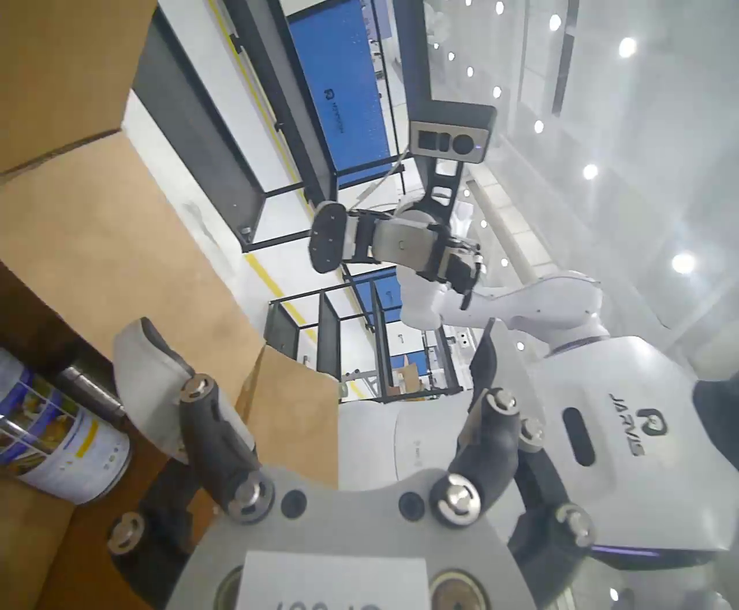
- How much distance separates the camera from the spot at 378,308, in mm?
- 1746 mm
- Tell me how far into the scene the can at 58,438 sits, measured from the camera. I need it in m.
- 0.174 m
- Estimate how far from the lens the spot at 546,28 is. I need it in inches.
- 145.6 in
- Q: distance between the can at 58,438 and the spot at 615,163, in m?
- 5.945 m
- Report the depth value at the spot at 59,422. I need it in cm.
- 17.7 cm
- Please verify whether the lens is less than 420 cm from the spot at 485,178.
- no
